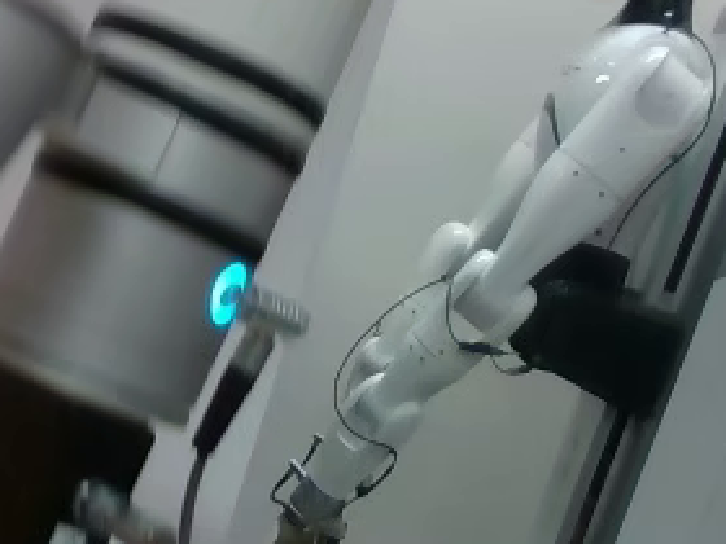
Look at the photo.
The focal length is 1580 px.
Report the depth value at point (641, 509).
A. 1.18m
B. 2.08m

B

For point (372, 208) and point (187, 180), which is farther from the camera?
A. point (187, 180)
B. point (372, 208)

B

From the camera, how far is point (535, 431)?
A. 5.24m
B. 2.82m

B

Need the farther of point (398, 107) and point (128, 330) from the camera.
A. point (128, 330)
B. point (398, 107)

B

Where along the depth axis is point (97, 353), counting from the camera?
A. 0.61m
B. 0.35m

B

